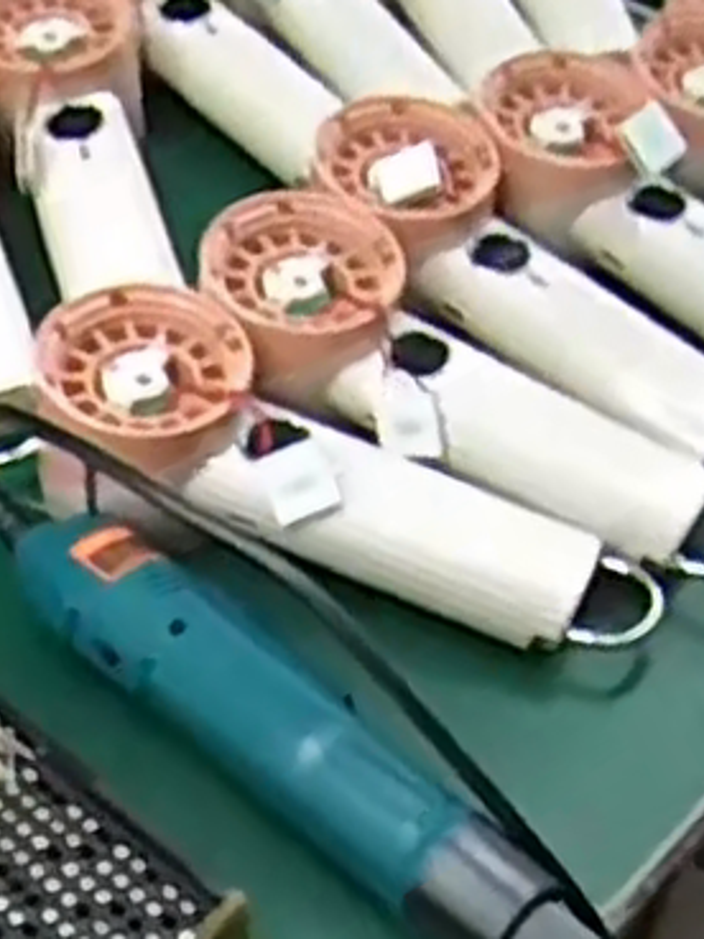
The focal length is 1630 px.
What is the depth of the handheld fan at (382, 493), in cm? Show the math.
Edges: (56, 308), (611, 647)
Actual size ~ 19.3 cm
Size in pixels = sqrt((611 - 56)**2 + (647 - 308)**2) = 650 px
Depth = focal length * actual size / size in pixels = 1630 * 19.3 / 650 = 48.4 cm
